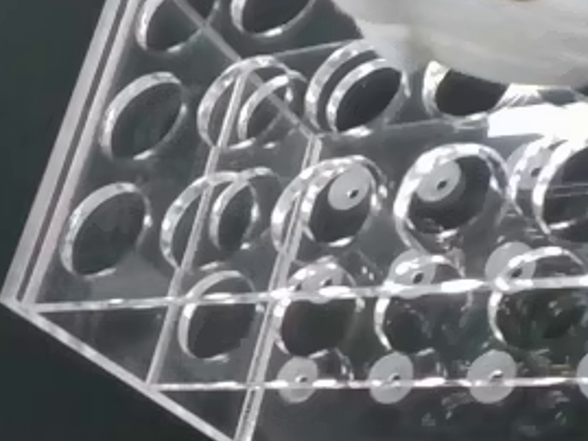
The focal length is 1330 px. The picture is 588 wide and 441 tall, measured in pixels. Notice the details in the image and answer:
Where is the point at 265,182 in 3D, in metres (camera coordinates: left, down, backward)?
(0.006, -0.008, -0.284)

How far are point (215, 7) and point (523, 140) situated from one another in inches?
2.62

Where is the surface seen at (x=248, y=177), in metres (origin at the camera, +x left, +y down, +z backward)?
(0.009, -0.009, -0.277)

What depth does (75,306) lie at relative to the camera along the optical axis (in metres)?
0.241

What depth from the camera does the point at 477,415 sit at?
262 millimetres

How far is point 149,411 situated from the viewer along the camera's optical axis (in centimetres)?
31.6

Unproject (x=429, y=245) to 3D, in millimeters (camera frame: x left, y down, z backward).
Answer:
(-28, 5, -272)

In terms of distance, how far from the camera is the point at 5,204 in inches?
15.23

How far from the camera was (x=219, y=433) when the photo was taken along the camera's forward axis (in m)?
0.286

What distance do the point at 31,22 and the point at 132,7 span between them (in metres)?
0.164

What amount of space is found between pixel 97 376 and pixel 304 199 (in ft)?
0.262

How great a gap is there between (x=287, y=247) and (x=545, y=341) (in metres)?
0.059

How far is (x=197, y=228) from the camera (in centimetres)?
26.2

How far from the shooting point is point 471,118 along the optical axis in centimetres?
27.4

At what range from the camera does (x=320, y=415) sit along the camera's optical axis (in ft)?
0.930

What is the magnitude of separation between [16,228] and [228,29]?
0.437ft

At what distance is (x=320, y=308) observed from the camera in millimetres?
286

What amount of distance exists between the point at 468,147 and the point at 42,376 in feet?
0.440
